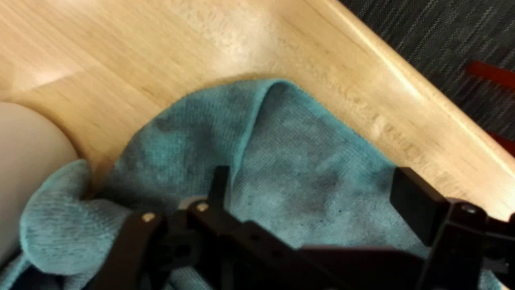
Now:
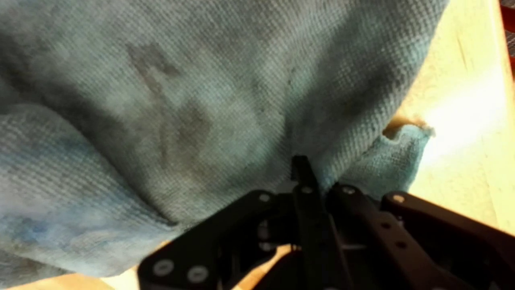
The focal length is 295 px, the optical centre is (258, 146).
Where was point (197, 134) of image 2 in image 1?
out of view
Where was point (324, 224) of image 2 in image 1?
on the gripper
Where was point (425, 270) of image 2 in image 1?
on the gripper
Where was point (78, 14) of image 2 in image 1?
out of view
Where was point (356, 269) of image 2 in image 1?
on the gripper
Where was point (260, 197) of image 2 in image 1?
on the gripper
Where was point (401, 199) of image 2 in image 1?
on the gripper
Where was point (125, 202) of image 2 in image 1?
out of view
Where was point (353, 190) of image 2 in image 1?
on the gripper
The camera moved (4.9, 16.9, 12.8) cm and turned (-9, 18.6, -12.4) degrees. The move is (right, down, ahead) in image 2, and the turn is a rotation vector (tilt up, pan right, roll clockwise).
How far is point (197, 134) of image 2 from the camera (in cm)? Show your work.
Same point in image 1: out of view, so can't triangulate
Depth ≈ 15.7 cm
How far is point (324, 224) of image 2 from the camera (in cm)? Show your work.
Same point in image 1: it moves with the camera, so can't triangulate
Depth ≈ 9.6 cm
